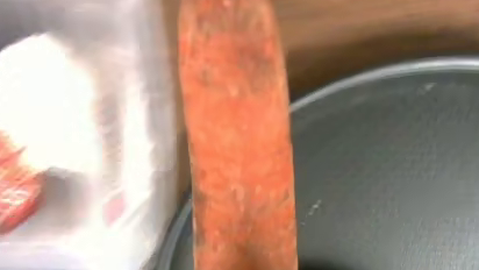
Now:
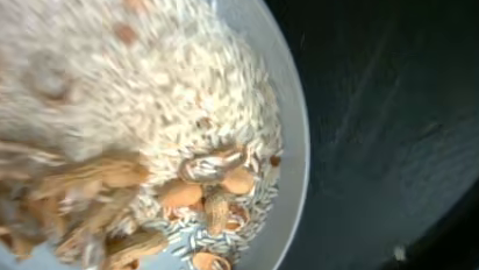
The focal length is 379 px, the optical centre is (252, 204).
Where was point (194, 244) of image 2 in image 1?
out of view
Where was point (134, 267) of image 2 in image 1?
out of view
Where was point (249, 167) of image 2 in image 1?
out of view
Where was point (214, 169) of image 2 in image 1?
out of view
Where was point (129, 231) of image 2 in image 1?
out of view
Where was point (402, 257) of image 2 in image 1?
out of view
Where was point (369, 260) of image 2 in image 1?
out of view
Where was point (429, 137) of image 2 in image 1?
out of view
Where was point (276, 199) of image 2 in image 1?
out of view
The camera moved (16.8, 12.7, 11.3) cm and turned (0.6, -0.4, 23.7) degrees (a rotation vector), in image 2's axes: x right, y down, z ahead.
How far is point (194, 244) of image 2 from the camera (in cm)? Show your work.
Same point in image 1: out of view, so can't triangulate
Depth by eye ≈ 17.6 cm
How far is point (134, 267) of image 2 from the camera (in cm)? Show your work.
Same point in image 1: out of view, so can't triangulate
Depth by eye ≈ 17.9 cm
